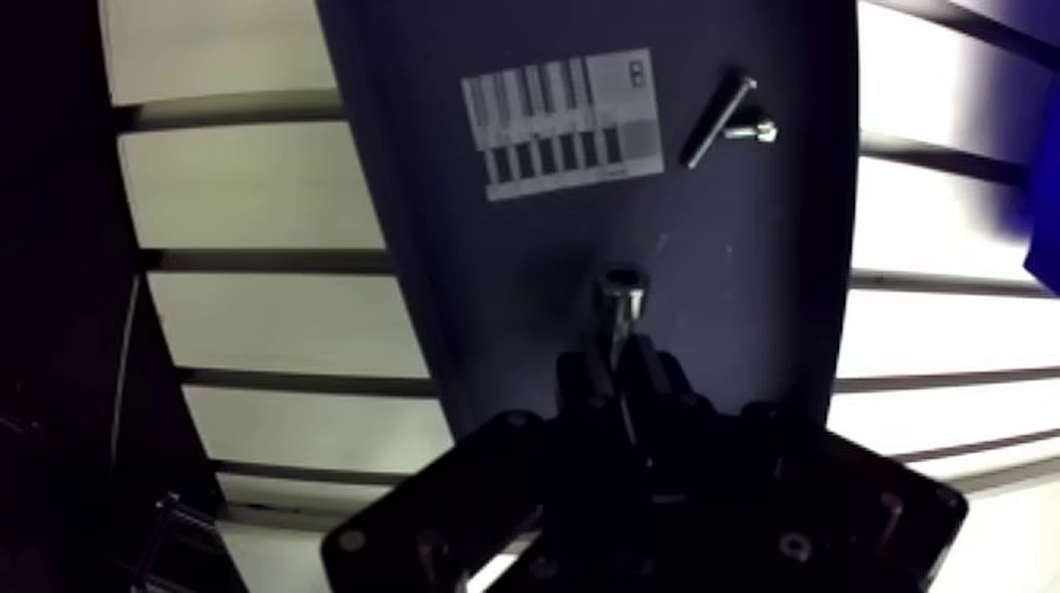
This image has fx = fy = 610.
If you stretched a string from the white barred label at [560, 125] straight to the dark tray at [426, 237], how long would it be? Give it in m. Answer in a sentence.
In the real scene, the white barred label and the dark tray are separated by 0.050 m, point to point.

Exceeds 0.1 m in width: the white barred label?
no

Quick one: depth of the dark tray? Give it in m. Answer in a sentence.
Measured from the camera, the dark tray is 0.173 m away.

